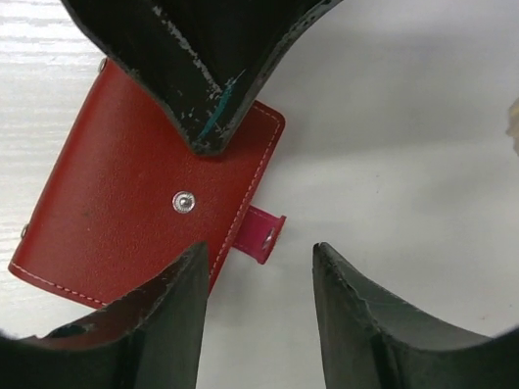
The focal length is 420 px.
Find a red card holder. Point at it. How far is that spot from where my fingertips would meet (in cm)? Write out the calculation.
Where the fingertips would meet: pixel (259, 250), depth: about 15.0 cm
Red card holder: pixel (137, 200), depth: about 16.9 cm
Ahead = object depth - fingertip depth = 16.9 - 15.0 = 1.9 cm
Right of the fingertips: about -4.9 cm
Down from the fingertips: about -1.8 cm
Total distance = sqrt(ahead^2 + right^2 + down^2) = sqrt(1.9^2 + (-4.9)^2 + (-1.8)^2) = 5.6 cm
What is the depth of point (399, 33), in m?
0.208
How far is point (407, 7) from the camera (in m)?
0.208
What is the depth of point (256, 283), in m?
0.204
